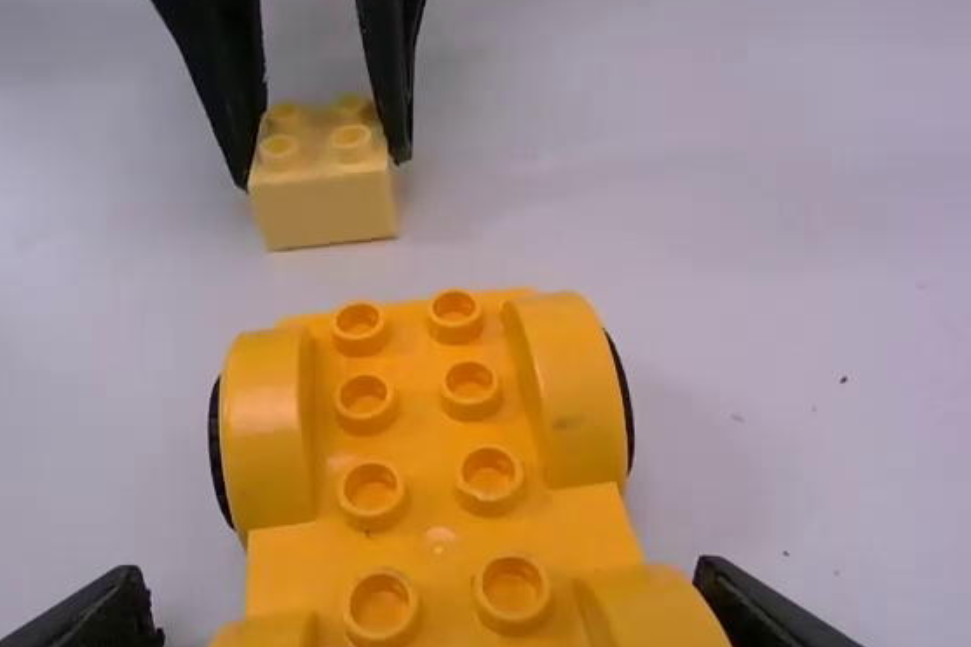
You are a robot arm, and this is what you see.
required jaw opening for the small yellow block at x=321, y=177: 3 centimeters.
